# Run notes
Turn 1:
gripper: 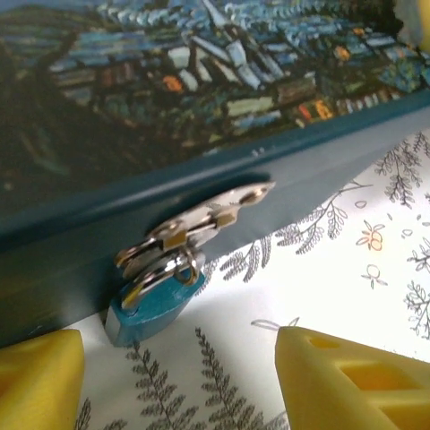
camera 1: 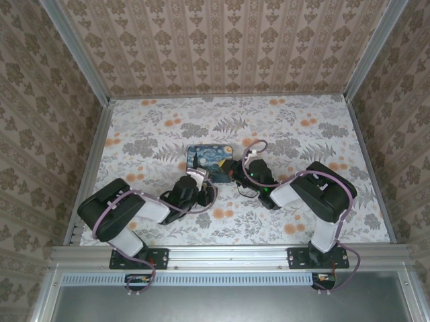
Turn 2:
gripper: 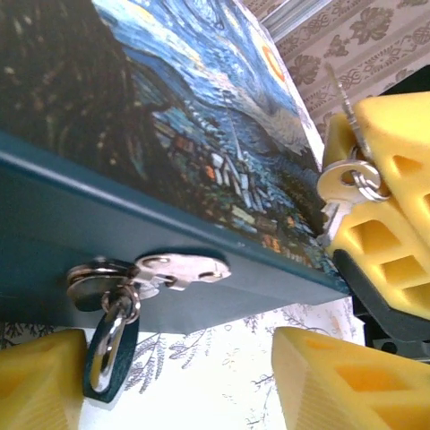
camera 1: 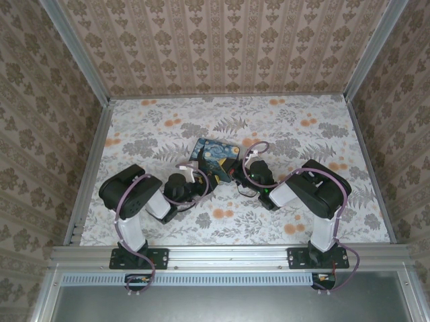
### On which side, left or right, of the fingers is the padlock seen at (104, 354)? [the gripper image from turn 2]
left

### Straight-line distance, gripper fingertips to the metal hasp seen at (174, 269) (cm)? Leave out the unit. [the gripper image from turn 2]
3.4

